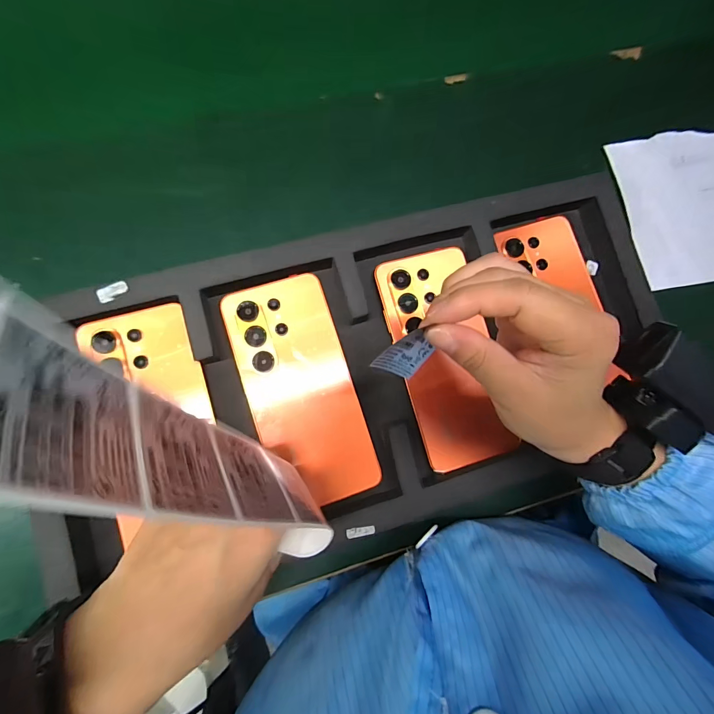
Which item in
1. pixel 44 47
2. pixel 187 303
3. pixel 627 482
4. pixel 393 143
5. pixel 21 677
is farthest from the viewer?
pixel 44 47

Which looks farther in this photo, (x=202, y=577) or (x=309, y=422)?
(x=309, y=422)

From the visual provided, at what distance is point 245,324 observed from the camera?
0.889 ft

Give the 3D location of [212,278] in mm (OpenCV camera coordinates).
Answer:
(-106, -58, 264)

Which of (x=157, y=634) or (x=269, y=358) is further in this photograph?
(x=269, y=358)

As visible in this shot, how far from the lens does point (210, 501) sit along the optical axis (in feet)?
0.348

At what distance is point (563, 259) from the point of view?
30.7 centimetres

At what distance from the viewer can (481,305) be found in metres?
0.155

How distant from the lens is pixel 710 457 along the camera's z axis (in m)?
0.191

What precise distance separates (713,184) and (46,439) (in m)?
0.539

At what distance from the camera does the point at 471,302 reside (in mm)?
156

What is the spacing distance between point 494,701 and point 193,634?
14.5cm

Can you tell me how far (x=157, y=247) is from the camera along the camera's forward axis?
0.939 ft

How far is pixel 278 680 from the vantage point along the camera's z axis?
21.5 cm

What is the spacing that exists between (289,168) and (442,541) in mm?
320

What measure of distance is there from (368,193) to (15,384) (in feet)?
1.000

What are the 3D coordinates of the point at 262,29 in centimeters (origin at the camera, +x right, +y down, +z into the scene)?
(-23.2, -80.4, 88.8)

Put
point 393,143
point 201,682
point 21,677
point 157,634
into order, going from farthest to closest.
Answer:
1. point 201,682
2. point 393,143
3. point 157,634
4. point 21,677

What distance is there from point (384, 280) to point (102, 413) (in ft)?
0.754

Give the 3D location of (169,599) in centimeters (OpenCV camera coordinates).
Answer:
(-8.1, 10.5, 15.6)

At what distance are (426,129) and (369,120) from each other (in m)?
0.053

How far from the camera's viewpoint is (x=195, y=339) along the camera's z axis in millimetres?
257

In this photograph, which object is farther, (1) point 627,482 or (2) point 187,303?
(2) point 187,303
